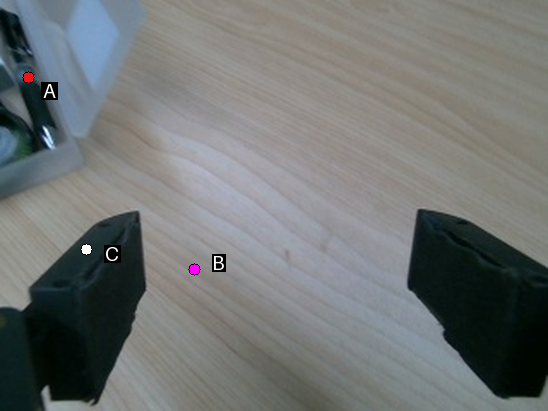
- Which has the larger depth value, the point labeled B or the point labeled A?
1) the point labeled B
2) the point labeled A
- 2
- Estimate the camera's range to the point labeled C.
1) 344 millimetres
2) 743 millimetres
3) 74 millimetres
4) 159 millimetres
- 3
